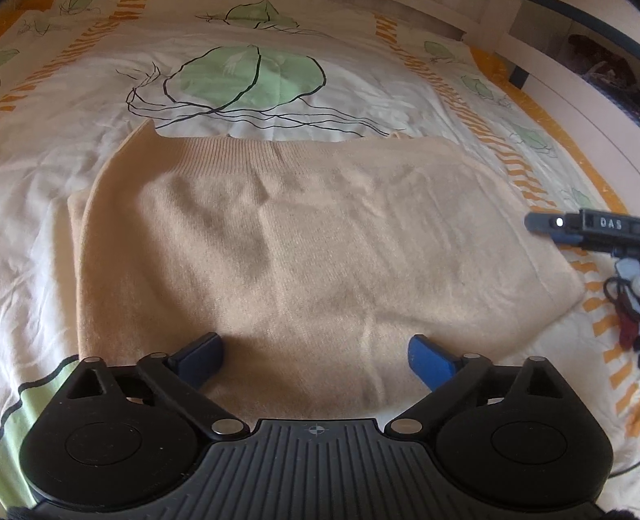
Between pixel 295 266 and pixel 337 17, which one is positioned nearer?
pixel 295 266

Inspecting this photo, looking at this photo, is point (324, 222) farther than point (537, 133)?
No

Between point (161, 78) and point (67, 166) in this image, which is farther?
point (161, 78)

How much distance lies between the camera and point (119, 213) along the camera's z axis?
150mm

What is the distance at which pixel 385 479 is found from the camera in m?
0.044

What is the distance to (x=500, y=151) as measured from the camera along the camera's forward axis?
0.424 meters

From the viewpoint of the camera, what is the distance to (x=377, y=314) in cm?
16.4

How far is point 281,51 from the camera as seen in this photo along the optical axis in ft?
1.462

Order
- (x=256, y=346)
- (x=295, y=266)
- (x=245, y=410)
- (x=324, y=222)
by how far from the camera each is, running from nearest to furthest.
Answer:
(x=245, y=410)
(x=256, y=346)
(x=295, y=266)
(x=324, y=222)

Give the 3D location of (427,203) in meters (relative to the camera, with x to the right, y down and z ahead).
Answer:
(0.085, -0.045, 0.228)

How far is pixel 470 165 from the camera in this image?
291mm

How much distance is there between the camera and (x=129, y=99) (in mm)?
287

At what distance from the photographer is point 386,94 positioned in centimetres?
41.7

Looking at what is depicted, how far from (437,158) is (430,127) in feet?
0.422

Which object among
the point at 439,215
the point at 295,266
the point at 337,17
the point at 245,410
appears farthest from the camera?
the point at 337,17

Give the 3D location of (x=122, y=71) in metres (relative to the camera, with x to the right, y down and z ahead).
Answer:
(-0.311, -0.302, 0.334)

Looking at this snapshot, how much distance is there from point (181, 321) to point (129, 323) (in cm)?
2.7

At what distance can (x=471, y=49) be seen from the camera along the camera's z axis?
35.09 inches

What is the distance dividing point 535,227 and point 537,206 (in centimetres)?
12.9

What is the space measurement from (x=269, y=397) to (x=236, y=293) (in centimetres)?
5.7

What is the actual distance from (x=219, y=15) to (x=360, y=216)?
87.0 cm

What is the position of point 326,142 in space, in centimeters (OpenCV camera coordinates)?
(0.6, -10.7, 26.1)

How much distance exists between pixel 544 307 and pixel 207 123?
1.194 feet
